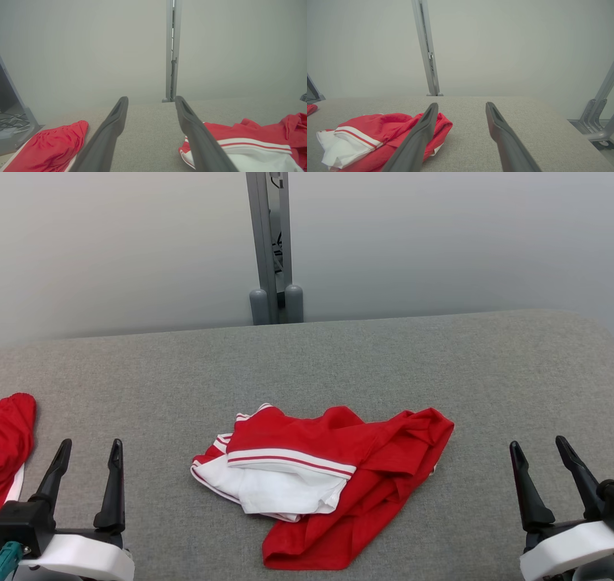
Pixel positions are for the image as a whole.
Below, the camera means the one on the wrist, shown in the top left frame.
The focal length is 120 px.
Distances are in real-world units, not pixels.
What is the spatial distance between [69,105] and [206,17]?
98.8 cm

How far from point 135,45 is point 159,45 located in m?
0.13

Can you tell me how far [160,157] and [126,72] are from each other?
0.55m

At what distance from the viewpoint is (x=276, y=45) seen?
26.19 inches

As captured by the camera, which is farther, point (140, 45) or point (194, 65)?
point (194, 65)

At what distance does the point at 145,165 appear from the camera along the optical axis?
0.789 ft

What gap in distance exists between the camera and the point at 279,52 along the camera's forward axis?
683mm

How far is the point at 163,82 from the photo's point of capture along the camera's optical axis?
0.74 m

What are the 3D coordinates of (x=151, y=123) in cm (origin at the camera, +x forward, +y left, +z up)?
(35.9, 0.7, -10.0)

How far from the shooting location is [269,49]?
0.68 m

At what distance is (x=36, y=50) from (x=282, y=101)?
123.4 centimetres

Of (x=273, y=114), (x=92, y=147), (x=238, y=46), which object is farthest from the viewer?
(x=238, y=46)

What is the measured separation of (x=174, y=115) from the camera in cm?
39.9

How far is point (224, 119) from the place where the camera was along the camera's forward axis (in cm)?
36.3

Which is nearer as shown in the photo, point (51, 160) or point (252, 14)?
point (51, 160)

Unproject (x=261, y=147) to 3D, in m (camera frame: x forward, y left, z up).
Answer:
(0.200, -0.193, -0.101)

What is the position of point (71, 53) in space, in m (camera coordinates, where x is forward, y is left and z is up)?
(0.643, 0.458, 0.210)

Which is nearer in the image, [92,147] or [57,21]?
[92,147]

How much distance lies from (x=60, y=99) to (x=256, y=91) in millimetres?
1336

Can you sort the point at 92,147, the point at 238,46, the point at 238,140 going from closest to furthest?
the point at 92,147 → the point at 238,140 → the point at 238,46

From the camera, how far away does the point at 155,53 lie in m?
0.67

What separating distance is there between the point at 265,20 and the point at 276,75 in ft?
1.25

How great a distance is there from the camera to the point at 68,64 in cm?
66.7
